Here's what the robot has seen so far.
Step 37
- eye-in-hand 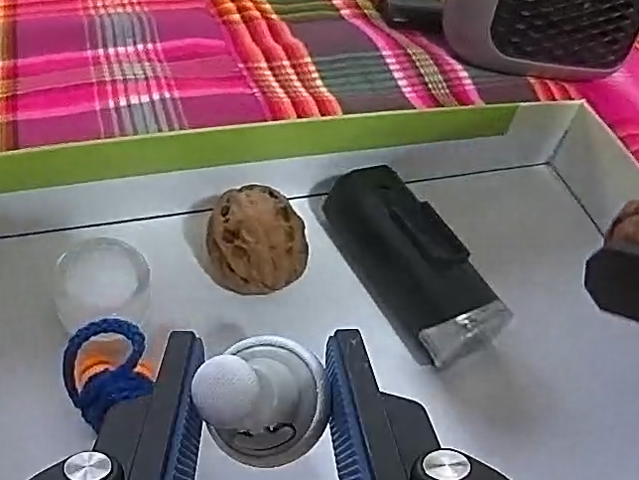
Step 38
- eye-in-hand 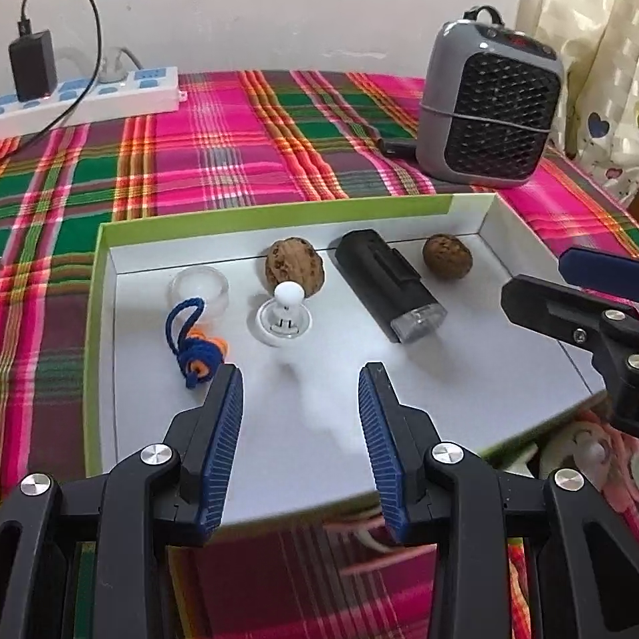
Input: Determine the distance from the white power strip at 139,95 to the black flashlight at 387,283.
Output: About 29.6 cm.
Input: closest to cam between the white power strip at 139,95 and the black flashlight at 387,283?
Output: The black flashlight.
